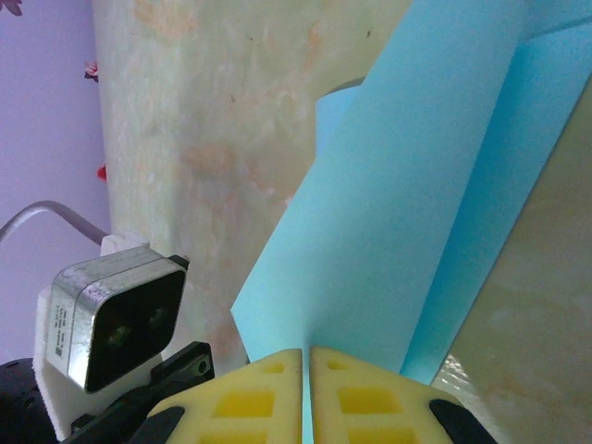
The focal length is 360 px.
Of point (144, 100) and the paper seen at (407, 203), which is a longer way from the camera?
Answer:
point (144, 100)
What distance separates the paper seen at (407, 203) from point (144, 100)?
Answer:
roughly 312 mm
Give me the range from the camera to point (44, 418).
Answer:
roughly 165 mm
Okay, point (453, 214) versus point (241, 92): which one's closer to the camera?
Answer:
point (453, 214)
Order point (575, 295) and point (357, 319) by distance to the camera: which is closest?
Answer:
point (575, 295)
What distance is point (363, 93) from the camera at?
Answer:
roughly 87 mm
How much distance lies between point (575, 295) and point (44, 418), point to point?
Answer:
roughly 210 mm
